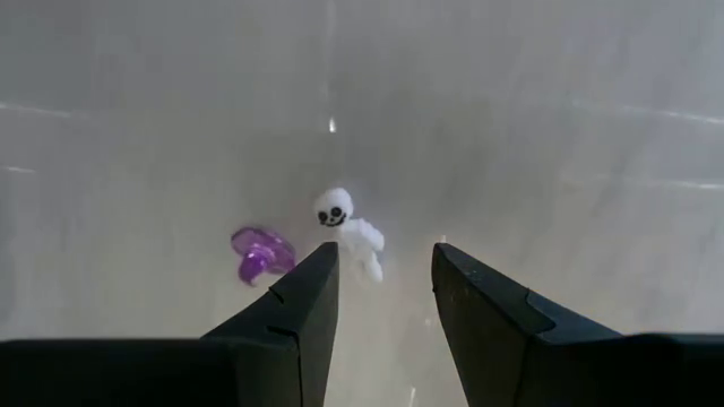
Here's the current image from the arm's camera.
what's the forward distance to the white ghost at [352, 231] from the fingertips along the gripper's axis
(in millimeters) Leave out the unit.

23

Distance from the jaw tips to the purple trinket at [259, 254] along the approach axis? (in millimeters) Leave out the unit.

22

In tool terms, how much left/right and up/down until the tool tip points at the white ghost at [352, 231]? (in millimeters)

left by 14, then up by 0

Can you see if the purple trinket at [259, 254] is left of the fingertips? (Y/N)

Y

